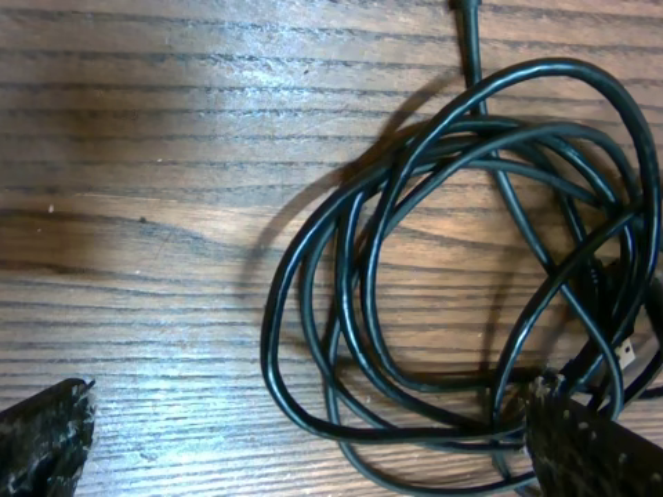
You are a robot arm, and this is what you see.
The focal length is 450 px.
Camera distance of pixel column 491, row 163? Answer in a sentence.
Pixel column 491, row 163 sits about 141 mm away.
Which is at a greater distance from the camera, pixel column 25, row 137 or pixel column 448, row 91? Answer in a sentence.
Pixel column 448, row 91 lies farther out.
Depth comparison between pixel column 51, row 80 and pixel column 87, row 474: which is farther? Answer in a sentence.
That's pixel column 87, row 474.
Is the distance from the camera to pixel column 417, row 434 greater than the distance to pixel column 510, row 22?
Yep
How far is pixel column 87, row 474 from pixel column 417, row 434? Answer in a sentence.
I get 107 mm.
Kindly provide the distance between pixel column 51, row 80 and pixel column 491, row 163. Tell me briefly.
~122 mm
